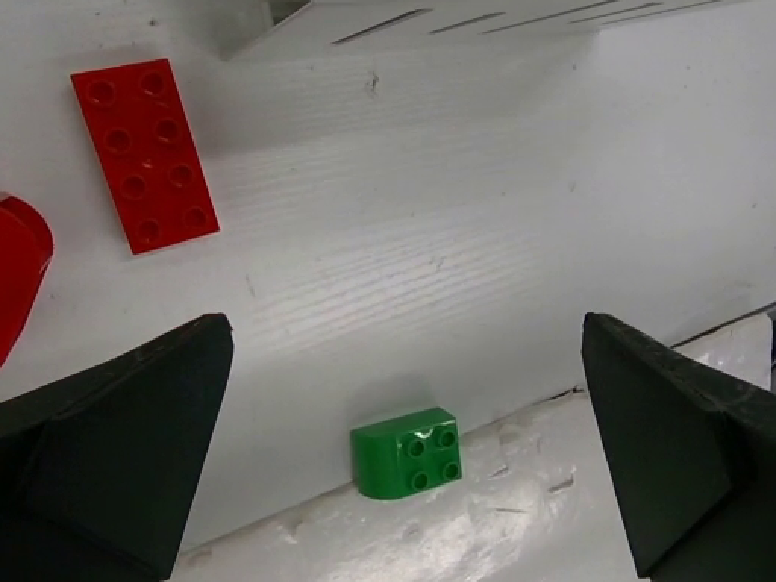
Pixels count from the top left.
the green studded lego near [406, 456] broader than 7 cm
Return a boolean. False
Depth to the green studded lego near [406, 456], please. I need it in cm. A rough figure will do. 28 cm.
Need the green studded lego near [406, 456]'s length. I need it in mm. 51 mm.
